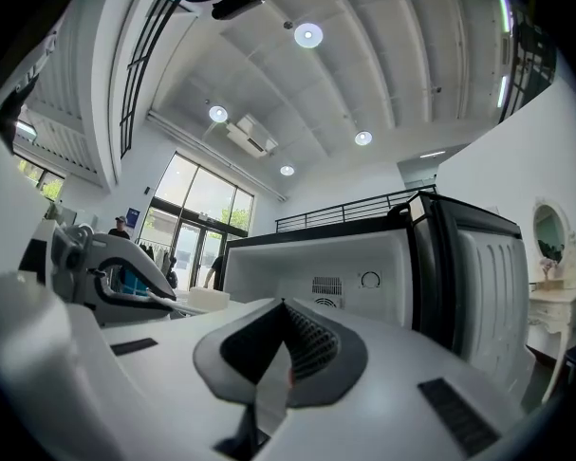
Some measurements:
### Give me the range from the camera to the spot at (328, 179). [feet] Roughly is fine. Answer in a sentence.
I'd say 16 feet.

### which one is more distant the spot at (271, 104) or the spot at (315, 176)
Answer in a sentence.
The farther one is the spot at (315, 176).

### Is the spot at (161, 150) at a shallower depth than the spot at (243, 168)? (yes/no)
Yes.

